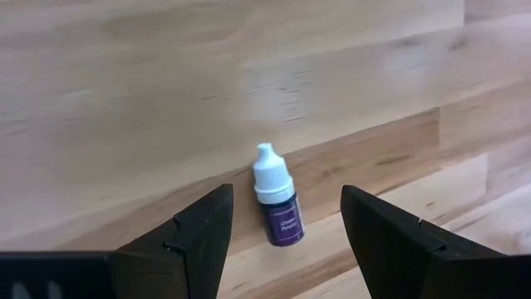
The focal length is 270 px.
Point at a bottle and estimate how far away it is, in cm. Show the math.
Position in the image: (274, 186)
Endpoints: (262, 144), (290, 244)
Size in the image = sqrt((290 - 262)**2 + (244 - 144)**2) = 104 px
True size ~ 5.5 cm
Distance = focal length * true size / size in the image = 270 * 5.5 / 104 = 14.3 cm
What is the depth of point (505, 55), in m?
0.18
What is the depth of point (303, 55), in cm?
12.9
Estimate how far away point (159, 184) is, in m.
0.12
